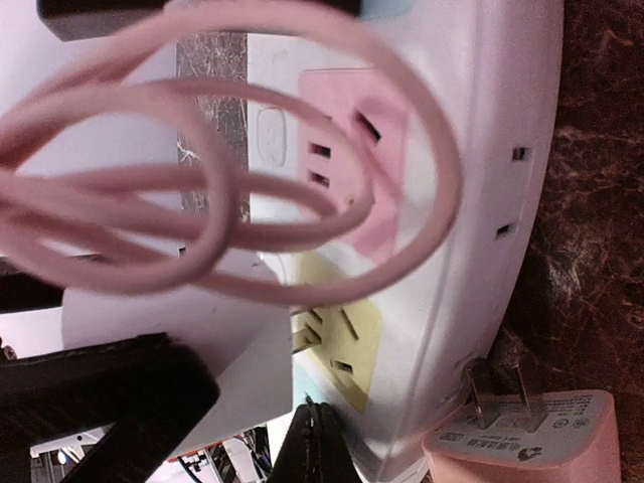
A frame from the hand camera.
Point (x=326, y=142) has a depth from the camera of 3 in.
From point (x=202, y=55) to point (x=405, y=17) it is 9 in.
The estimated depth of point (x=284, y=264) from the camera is 4 in.
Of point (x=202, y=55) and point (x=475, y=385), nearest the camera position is point (x=475, y=385).
